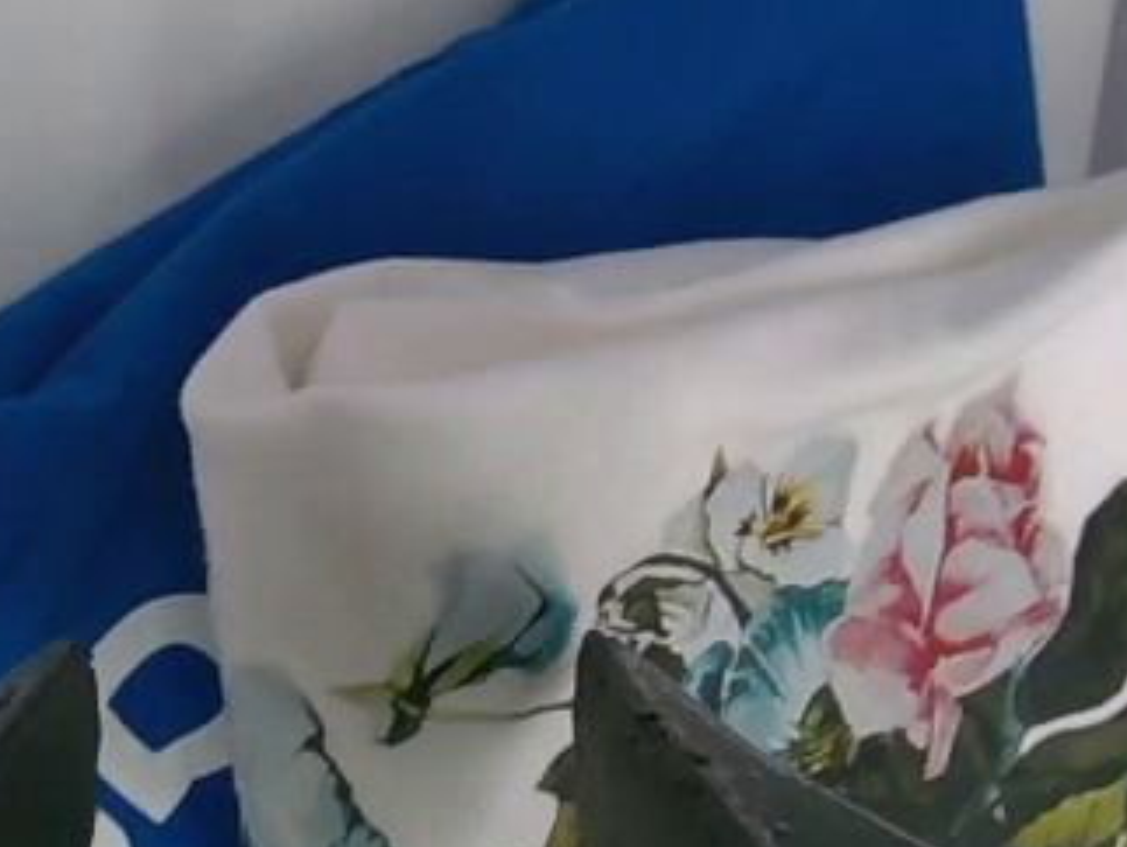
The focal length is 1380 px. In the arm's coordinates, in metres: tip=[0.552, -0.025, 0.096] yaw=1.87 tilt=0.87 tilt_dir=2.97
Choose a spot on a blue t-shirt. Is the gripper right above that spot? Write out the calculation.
Blue t-shirt: at (789, 50)
Going straight down, the gripper lands at: (283, 641)
Offset right in the image ≈ 0.095 m
Offset up in the image ≈ 0.080 m
Image right, in the arm's axes = (cos(yaw), sin(yaw)) = (cos(1.87), sin(1.87)) = (-0.295, 0.956)
Image up, in the arm's axes = (-sin(yaw), cos(yaw)) = (-0.956, -0.295)
Move = offset right × image right + offset up × image up = 0.095 × (-0.295, 0.956) + 0.080 × (-0.956, -0.295) = (-0.105, 0.067) m
Goal = tip + move = (0.552, -0.025) + (-0.105, 0.067) = (0.447, 0.042) m
Distance to move = √((-0.105)² + 0.067²) = 0.125 m
Lined up (within 0.02 m)? 0.125 ≥ 0.02, so no
